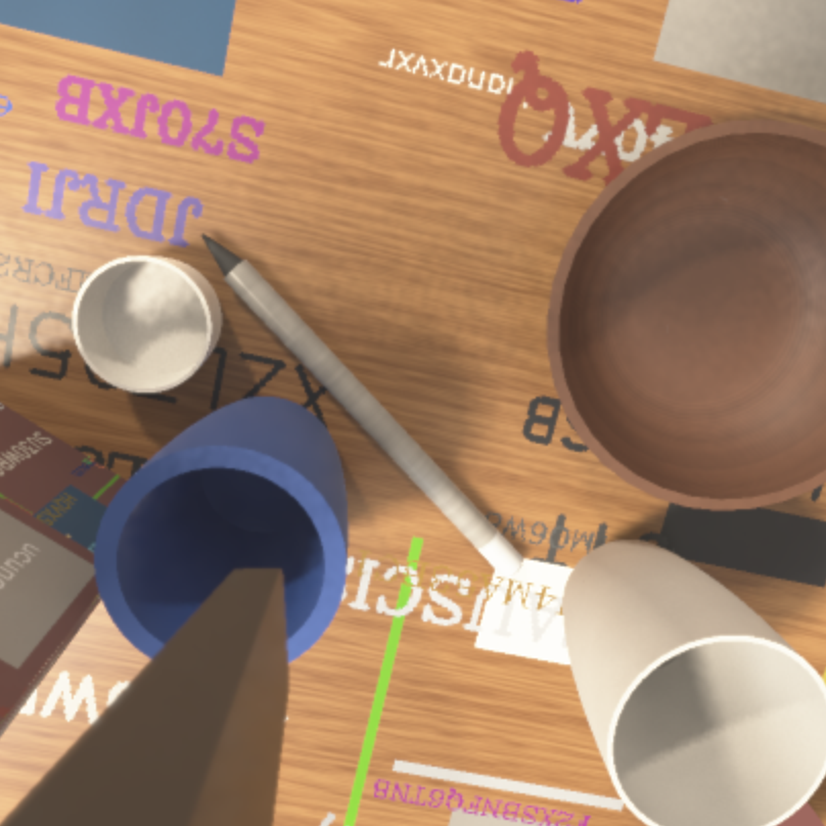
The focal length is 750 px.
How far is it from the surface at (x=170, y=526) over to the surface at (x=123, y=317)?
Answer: approx. 2in
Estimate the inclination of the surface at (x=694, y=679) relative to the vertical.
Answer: approx. 8°
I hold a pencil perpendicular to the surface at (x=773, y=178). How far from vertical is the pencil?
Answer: approx. 49°
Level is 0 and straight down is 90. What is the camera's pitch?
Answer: approx. 76°
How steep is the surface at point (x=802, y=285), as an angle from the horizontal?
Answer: approx. 25°
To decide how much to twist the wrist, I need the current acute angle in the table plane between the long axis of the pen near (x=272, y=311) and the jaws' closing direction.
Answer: approx. 49°
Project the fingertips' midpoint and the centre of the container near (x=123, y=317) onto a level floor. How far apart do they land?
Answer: approx. 4in
